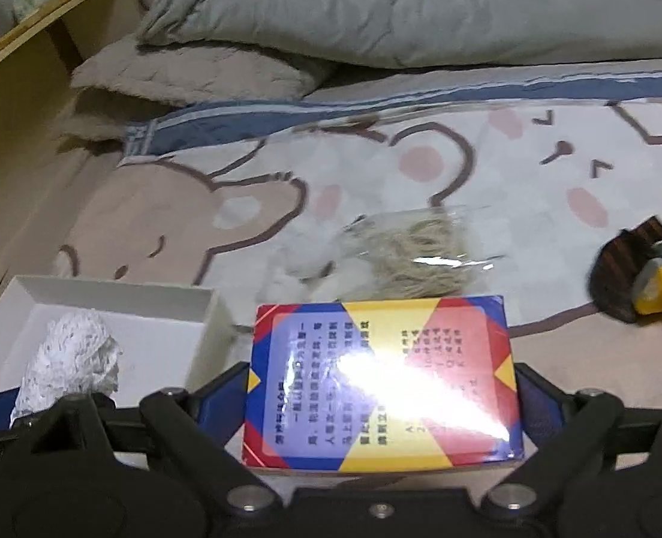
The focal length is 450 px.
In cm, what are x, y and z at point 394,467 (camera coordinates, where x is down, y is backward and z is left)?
(5.2, -10.9, -1.6)

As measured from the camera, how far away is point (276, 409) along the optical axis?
12.4cm

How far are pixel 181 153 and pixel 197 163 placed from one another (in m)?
0.046

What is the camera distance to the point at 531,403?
0.110 meters

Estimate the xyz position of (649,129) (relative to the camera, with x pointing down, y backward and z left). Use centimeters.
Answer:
(-14.7, -36.6, -32.8)

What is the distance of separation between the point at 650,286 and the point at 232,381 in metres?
0.276

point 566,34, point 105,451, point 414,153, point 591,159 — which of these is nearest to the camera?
point 105,451

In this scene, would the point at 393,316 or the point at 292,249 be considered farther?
the point at 292,249

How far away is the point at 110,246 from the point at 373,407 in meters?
0.508

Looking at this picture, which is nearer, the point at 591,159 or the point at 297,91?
the point at 591,159

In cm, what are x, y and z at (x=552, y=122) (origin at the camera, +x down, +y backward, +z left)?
(-15.3, -40.8, -22.6)

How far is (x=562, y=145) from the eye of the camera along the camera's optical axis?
1.292 ft

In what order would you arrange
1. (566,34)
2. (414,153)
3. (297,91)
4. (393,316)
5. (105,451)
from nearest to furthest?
(105,451) → (393,316) → (414,153) → (566,34) → (297,91)

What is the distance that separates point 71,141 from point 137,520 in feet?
3.229

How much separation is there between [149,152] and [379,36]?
39.0cm

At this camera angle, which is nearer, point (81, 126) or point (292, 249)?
point (292, 249)

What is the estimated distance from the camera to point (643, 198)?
33.1cm

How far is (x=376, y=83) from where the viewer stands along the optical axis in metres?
0.649

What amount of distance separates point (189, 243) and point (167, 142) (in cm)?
22.5

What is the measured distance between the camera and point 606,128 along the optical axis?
1.258 feet

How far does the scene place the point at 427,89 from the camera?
58.7cm

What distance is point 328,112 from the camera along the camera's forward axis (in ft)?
1.881

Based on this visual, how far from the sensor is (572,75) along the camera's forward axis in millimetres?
486
